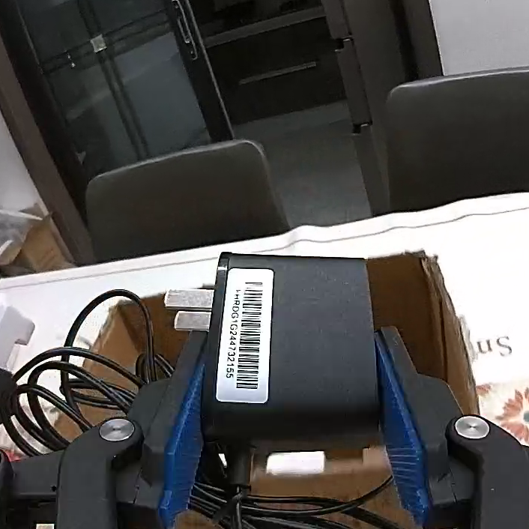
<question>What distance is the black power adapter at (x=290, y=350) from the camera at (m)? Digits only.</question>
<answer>0.106</answer>
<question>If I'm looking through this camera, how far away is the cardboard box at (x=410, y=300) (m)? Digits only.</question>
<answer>0.300</answer>
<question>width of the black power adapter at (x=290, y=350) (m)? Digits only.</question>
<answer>0.040</answer>
